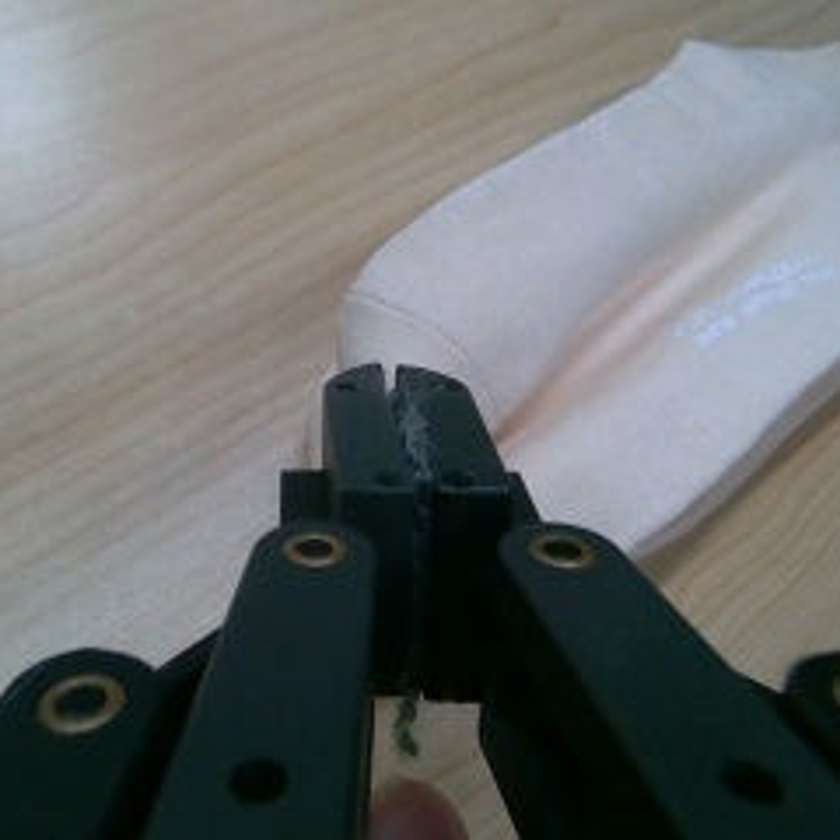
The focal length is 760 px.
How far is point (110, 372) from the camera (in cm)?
14.7
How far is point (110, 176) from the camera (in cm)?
17.4
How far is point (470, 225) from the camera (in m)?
0.13
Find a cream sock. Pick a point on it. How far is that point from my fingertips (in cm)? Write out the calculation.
Where the fingertips would meet: pixel (380, 470), depth ≈ 11.4 cm
Cream sock: pixel (666, 274), depth ≈ 15.5 cm
Ahead = object depth − fingertip depth = 15.5 − 11.4 = 4.1 cm
Right of the fingertips ≈ 6.3 cm
Down from the fingertips ≈ -3.7 cm
Distance = √(ahead² + right² + down²) = √(4.1² + 6.3² + (-3.7)²) = 8.4 cm
